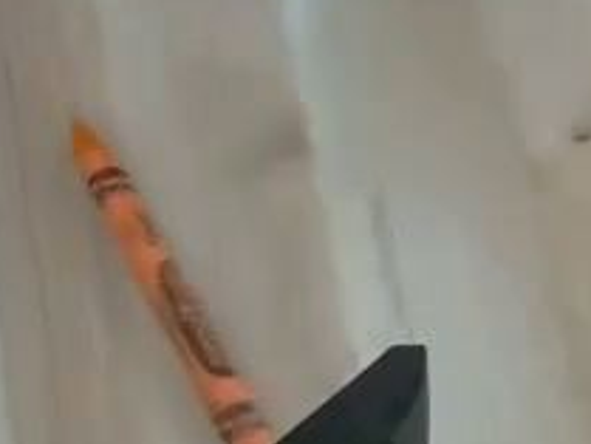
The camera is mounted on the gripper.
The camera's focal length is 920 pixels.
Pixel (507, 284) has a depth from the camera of 187 mm.
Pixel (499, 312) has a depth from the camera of 185 mm.
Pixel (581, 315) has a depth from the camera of 181 mm.
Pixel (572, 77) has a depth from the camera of 199 mm.
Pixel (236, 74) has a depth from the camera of 219 mm.
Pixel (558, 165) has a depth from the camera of 193 mm.
